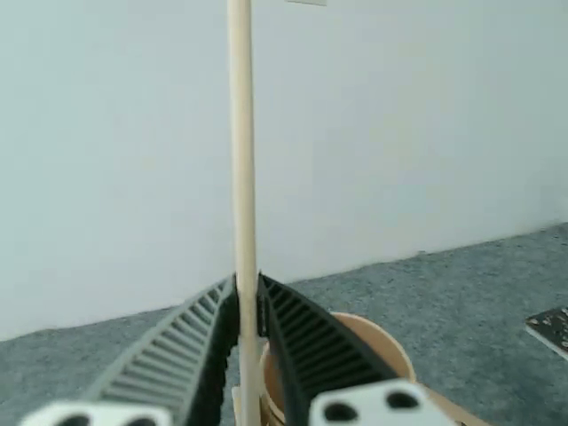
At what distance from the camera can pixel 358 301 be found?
1.643 feet

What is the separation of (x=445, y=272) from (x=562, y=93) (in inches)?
11.00

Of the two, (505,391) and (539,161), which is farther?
(539,161)

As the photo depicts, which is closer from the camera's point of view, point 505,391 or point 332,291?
point 505,391

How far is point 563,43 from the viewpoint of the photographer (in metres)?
0.491

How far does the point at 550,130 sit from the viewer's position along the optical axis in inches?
21.70

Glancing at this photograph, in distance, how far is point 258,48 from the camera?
394 millimetres

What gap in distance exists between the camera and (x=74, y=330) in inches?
18.19

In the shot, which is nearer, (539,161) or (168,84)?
(168,84)

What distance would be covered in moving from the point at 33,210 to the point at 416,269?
18.63 inches

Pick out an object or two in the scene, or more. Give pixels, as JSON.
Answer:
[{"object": "stick", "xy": [240, 132]}]

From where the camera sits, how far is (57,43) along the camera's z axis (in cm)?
35.0

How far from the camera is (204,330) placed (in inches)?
3.79

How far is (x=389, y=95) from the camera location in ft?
1.501

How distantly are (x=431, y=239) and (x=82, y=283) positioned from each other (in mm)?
461

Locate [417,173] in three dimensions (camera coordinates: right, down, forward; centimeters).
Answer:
(17.5, -5.2, 52.0)

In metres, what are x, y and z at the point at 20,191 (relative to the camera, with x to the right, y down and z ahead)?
(-0.259, -0.023, 0.398)

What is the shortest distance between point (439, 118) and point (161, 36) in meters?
0.329
